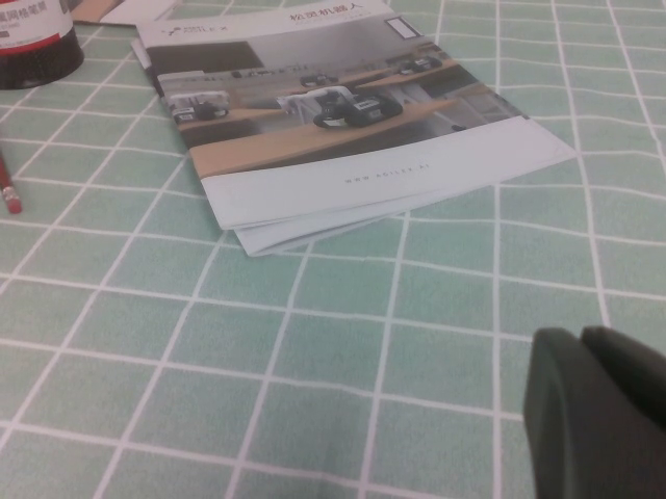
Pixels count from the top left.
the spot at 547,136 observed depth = 39.6 cm
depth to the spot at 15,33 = 45.1 cm
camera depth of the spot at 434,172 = 37.2 cm
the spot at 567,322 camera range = 28.6 cm
